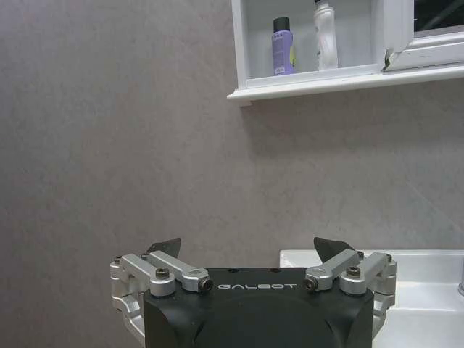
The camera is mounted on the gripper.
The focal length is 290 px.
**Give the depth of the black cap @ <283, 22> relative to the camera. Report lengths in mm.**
Roughly 583 mm from the viewpoint.

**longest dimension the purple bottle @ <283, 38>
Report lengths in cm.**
Looks like 11.6 cm.

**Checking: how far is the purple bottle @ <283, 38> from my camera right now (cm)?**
About 58.1 cm from the camera.

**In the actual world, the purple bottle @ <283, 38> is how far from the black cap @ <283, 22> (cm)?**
Close to 3.4 cm.

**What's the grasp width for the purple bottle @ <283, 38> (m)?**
My estimate is 0.040 m.

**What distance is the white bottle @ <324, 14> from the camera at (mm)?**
The depth is 549 mm.

